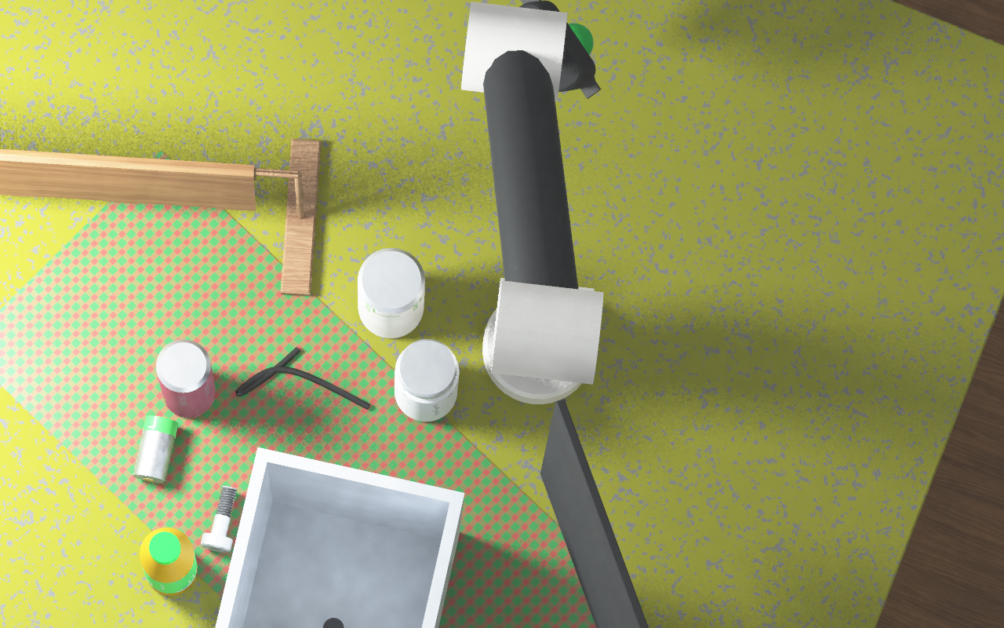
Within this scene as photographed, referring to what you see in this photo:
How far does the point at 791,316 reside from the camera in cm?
423.5

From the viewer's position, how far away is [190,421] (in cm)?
419.2

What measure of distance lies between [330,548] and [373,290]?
26.7 centimetres

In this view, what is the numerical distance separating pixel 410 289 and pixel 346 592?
0.311m

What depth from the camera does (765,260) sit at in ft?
13.935

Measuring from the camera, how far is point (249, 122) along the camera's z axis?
4.262m

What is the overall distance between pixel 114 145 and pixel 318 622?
53.0 cm

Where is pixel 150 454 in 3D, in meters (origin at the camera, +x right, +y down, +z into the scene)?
(-0.348, 0.139, 4.150)

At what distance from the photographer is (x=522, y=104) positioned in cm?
390.6

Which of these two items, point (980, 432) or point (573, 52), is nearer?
point (573, 52)

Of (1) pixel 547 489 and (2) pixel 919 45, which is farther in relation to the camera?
(2) pixel 919 45

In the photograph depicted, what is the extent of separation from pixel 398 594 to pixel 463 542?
83 mm

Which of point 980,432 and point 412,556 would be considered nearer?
point 412,556

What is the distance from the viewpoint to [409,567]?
13.659ft

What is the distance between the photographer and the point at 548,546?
4175mm

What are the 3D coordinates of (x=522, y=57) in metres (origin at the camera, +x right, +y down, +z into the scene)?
(0.019, -0.240, 3.942)

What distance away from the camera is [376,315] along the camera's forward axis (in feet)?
13.545

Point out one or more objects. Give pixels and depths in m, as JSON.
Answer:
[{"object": "bolt", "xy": [220, 523], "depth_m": 4.147}]
